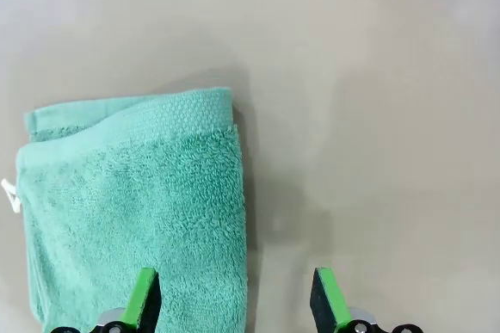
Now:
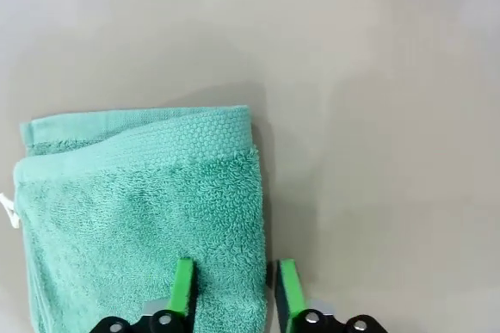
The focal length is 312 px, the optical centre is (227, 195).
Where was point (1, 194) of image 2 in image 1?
[3, 180]
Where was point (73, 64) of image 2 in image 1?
[74, 57]
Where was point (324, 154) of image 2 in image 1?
[304, 133]
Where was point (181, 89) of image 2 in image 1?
[173, 78]
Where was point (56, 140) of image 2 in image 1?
[58, 127]
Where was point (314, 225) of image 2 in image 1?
[296, 200]
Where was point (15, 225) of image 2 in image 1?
[17, 210]
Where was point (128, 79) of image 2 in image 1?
[125, 70]
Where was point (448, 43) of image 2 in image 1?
[419, 30]
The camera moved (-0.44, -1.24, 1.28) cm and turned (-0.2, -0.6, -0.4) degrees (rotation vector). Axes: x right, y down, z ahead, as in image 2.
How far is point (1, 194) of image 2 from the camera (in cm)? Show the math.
Same point in image 1: (3, 180)
Lens distortion: too large to triangulate
Depth by eye ≈ 21.9 cm
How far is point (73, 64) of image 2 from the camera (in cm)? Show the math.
Same point in image 1: (74, 57)
Lens distortion: too large to triangulate
Depth by eye ≈ 17.3 cm
